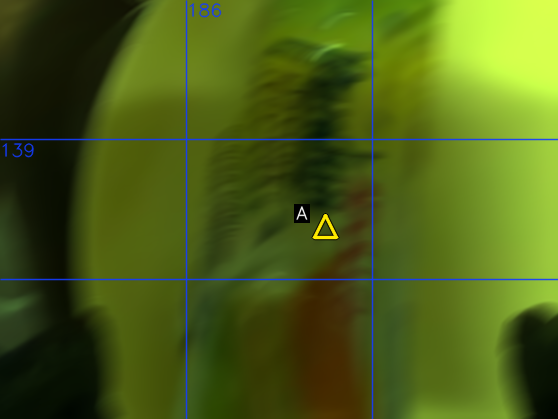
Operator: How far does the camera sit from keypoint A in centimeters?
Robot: 12.2
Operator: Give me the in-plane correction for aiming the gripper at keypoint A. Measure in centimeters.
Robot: 0.5 right and 0.2 up
